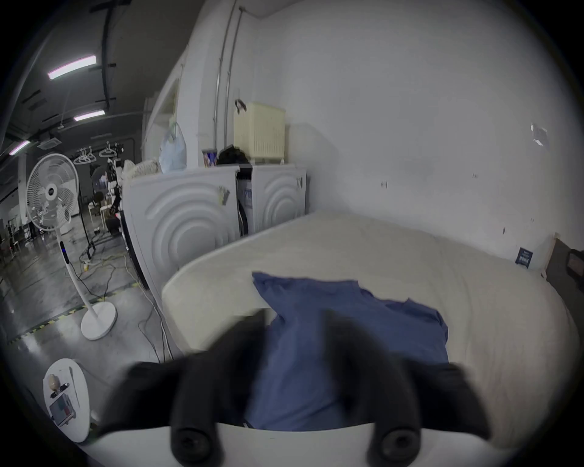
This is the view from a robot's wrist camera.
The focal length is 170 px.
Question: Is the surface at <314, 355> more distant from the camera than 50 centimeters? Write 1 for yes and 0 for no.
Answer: 0

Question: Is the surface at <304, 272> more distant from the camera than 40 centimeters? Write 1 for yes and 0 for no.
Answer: 1

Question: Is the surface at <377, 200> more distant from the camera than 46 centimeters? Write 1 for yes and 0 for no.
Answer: 1

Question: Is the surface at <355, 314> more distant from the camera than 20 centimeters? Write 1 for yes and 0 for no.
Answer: 1

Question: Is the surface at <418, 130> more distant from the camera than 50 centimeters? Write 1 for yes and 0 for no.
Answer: 1

